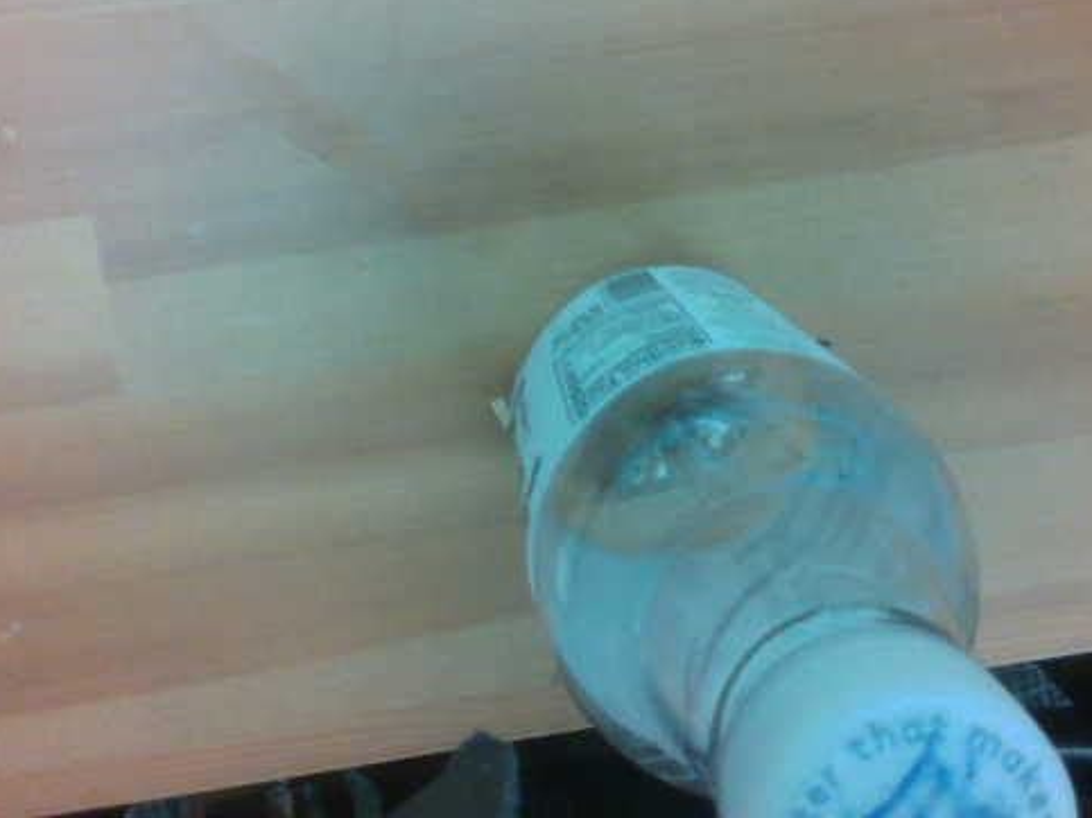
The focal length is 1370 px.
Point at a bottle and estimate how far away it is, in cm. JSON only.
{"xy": [756, 570], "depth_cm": 16.5}
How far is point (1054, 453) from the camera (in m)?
0.332
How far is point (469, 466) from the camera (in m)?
0.319
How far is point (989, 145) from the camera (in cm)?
32.1
